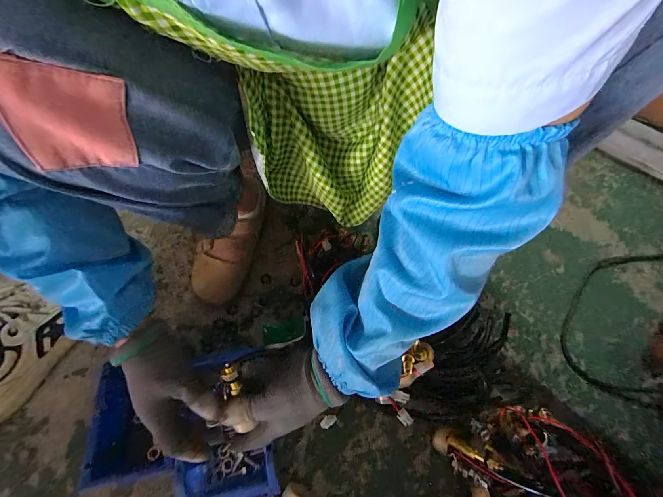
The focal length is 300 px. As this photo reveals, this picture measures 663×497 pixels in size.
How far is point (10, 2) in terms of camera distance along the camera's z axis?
138 mm

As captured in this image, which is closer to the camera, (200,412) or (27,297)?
(200,412)

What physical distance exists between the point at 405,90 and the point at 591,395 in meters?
0.548

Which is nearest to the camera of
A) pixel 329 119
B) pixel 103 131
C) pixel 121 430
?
pixel 103 131

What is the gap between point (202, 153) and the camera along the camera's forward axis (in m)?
0.240

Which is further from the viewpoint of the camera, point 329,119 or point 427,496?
point 427,496

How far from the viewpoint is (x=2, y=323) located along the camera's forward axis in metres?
0.397

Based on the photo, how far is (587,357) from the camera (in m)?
0.503

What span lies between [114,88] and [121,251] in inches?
8.56

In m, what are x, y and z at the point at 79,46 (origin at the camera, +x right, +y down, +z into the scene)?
(-0.135, -0.108, 0.159)

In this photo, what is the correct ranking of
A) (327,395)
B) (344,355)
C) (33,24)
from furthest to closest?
(327,395) → (344,355) → (33,24)

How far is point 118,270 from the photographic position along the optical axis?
31.5cm

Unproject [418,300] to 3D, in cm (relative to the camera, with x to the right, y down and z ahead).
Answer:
(6.8, 4.1, 23.4)

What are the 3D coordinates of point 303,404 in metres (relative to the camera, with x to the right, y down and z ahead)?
(-0.026, 0.148, 0.283)

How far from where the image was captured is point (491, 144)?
172mm

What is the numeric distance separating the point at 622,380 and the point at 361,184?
533 mm

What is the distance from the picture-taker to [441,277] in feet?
0.698

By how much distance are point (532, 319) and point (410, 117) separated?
1.424ft

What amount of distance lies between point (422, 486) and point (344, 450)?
0.377 feet

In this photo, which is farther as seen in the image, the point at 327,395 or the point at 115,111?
the point at 327,395

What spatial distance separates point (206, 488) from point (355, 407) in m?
0.219

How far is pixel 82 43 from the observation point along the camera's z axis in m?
0.160

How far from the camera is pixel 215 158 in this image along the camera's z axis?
250mm
